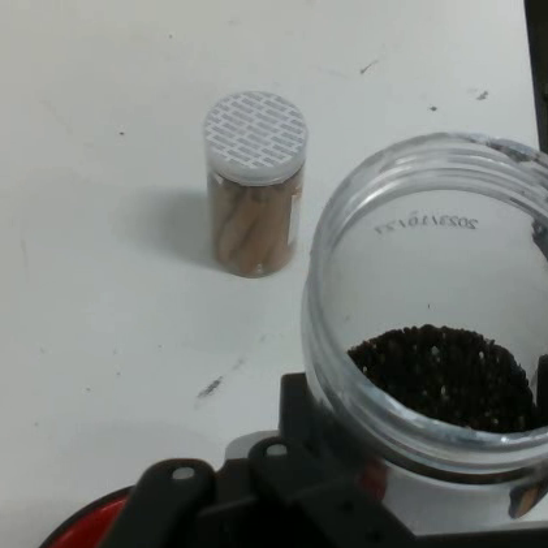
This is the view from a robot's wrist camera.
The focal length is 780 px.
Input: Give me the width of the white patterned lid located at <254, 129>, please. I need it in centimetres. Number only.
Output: 6.1
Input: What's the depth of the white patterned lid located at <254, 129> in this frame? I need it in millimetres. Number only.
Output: 478
